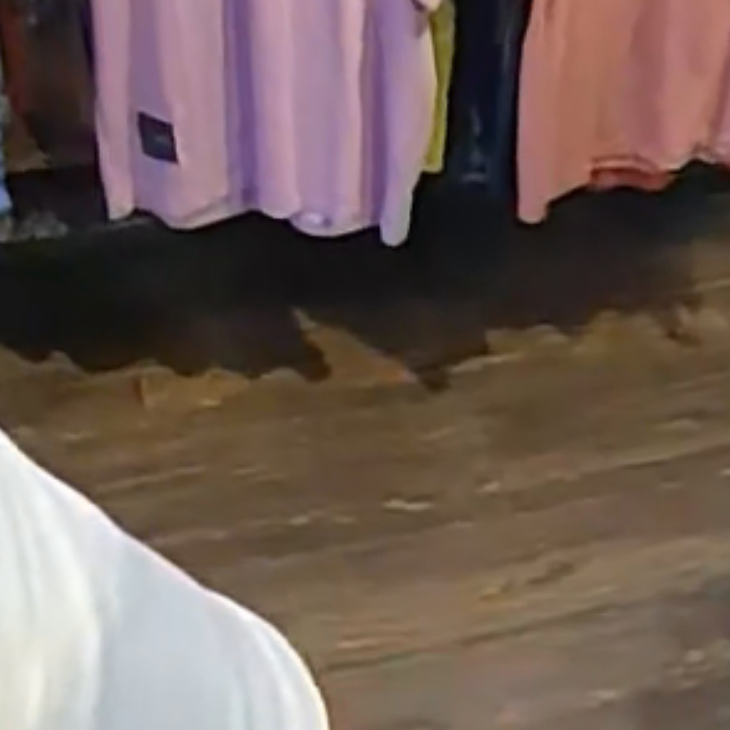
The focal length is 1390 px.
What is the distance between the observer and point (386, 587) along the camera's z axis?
6.101 ft

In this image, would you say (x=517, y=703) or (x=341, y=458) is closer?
(x=517, y=703)

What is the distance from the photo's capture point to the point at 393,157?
1670 mm

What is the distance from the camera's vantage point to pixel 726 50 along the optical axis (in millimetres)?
1632

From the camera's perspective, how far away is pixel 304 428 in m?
1.99

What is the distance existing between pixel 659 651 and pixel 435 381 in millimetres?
509

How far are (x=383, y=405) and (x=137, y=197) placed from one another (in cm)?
45.8

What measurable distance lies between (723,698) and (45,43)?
44.30 inches

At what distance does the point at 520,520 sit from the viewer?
1.89 metres

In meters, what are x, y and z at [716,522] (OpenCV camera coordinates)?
(0.466, 0.209, 1.842)

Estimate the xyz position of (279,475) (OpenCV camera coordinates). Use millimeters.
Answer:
(-116, 150, 1952)

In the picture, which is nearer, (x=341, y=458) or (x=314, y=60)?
(x=314, y=60)

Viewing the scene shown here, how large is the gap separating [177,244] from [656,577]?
3.135 ft

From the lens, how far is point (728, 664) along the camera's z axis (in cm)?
169.9

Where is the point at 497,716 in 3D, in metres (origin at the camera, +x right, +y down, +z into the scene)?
(0.164, 0.427, 1.742)

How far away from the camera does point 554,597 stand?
71.32 inches

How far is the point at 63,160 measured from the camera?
6.168 ft

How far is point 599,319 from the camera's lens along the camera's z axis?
2.17 metres

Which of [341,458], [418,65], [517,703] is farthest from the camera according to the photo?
[341,458]

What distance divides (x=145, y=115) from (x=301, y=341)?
63.3 cm

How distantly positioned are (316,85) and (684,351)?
73.6 centimetres

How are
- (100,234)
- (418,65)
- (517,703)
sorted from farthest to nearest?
(100,234), (517,703), (418,65)

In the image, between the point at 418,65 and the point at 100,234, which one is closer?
the point at 418,65
